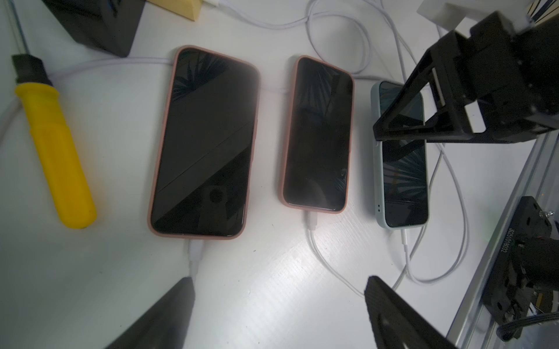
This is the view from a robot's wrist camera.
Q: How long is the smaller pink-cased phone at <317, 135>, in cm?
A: It comes to about 15.0 centimeters.
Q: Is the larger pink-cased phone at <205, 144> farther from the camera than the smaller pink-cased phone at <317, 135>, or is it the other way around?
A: It would be the smaller pink-cased phone.
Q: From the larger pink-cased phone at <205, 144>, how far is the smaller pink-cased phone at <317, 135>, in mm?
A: About 108 millimeters.
